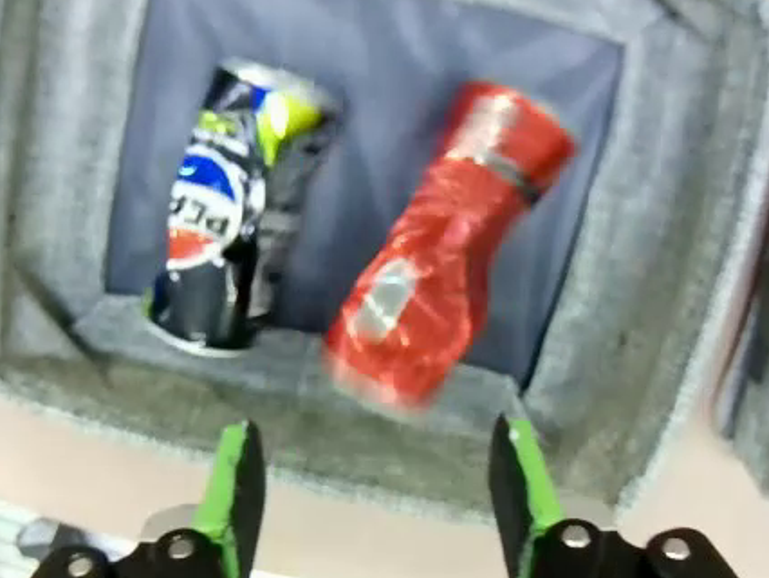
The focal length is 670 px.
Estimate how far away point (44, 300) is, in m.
0.287
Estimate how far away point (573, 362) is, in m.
0.293
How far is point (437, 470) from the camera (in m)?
0.274
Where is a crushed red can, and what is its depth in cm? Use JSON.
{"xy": [414, 313], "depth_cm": 23.4}
